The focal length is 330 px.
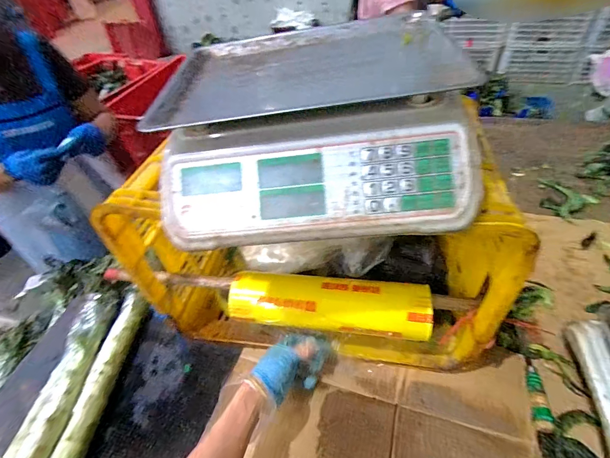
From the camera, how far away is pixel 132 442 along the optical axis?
1.710ft

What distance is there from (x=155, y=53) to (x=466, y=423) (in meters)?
2.779

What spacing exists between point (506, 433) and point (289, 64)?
61.4 centimetres

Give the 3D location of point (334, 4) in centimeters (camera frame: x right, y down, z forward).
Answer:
(19.3, -149.1, 220.0)

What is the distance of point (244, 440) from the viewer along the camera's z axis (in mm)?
419

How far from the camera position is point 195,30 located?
2421 mm

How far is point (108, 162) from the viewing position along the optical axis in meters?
0.953

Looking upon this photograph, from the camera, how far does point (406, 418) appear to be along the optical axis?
1.745 feet

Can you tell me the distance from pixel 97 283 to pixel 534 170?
3.573 feet

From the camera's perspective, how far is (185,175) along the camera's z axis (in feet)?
1.062

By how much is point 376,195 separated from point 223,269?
0.516 meters

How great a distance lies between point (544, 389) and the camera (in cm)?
54.3

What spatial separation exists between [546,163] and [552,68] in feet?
5.549

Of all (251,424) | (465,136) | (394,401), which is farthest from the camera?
(394,401)

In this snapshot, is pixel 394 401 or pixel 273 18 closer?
pixel 394 401

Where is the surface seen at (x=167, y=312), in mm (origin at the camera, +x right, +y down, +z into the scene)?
(-239, 145, 578)

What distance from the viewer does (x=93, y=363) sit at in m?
0.567

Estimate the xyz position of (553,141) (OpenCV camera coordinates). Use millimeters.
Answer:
(699, -247, 934)

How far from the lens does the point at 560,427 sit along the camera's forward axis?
1.657ft

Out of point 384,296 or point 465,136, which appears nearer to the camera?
point 465,136

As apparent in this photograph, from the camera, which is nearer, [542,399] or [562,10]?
[542,399]

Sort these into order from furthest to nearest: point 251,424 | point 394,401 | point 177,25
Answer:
point 177,25 → point 394,401 → point 251,424

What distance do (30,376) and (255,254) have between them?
420mm
